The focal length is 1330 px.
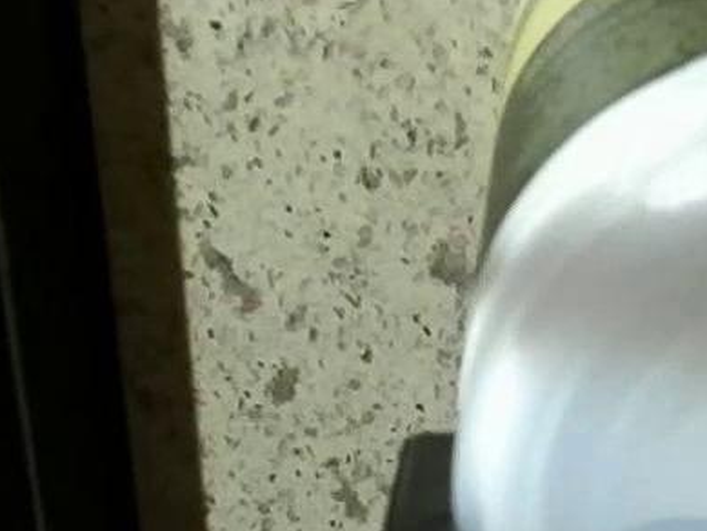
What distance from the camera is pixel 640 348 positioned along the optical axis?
0.421ft

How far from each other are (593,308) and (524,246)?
0.011 m

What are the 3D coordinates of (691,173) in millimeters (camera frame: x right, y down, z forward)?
(33, -9, 126)

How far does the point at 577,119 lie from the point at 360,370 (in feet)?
0.713

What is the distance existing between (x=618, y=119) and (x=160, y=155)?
223 mm

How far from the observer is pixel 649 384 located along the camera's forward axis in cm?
12.9

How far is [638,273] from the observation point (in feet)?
0.418

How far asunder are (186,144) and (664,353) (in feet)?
0.755

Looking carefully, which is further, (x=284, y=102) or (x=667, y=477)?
(x=284, y=102)

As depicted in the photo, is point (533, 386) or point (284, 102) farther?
point (284, 102)

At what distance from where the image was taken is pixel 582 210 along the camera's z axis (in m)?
0.131

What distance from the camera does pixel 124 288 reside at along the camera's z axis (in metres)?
0.360

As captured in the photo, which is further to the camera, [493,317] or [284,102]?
[284,102]

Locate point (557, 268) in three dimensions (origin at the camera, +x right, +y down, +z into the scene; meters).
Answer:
(0.020, 0.000, 0.131)

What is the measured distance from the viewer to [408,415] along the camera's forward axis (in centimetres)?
36.1

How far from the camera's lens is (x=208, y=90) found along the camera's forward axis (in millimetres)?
339

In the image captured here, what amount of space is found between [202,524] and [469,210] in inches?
4.69

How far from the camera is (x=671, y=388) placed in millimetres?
129

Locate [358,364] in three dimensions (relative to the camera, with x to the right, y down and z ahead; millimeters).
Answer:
(2, 26, 358)

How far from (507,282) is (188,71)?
0.703 feet

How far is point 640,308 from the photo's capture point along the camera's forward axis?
12.8cm
